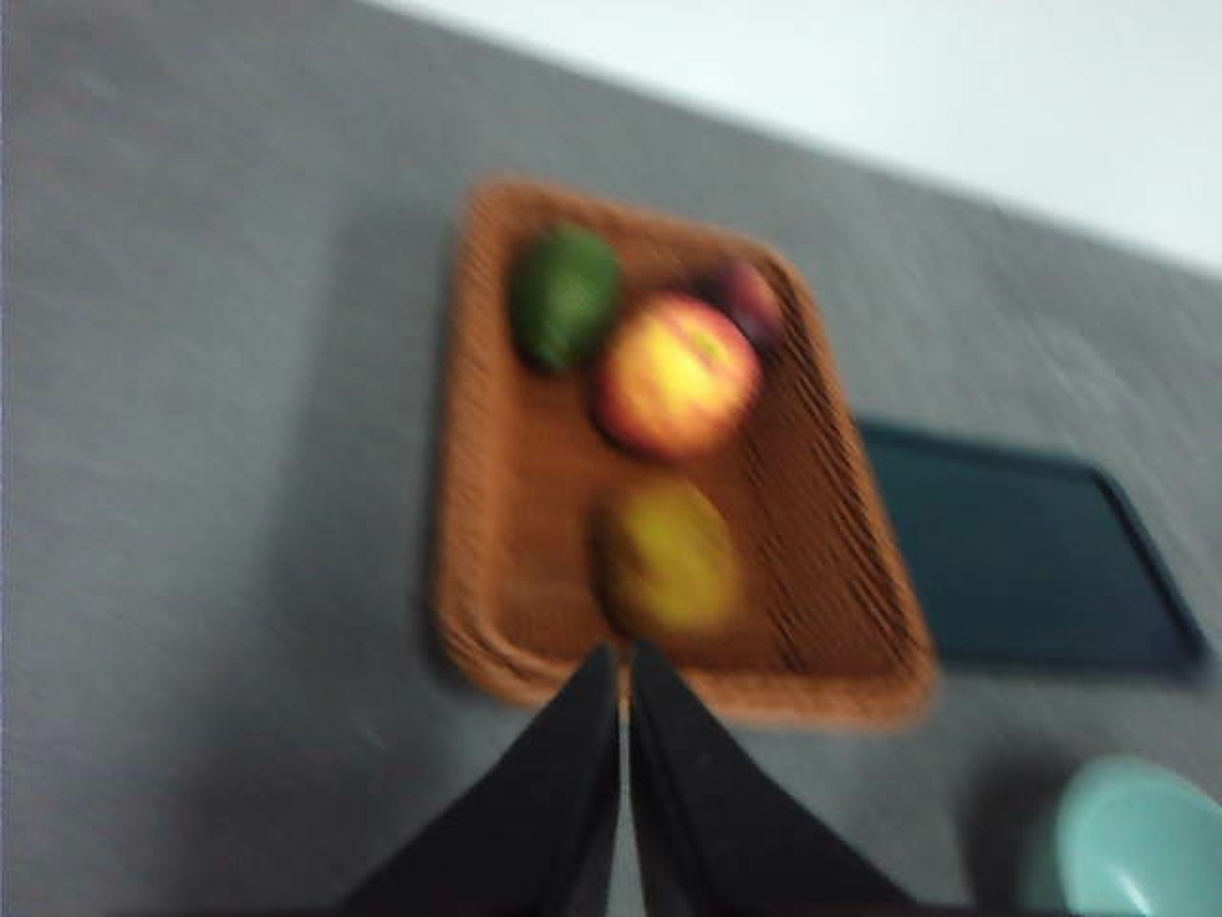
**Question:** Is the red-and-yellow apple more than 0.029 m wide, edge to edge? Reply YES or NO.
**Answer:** YES

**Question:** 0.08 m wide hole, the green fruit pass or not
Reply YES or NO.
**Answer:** YES

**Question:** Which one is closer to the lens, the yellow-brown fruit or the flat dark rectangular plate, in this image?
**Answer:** yellow-brown fruit

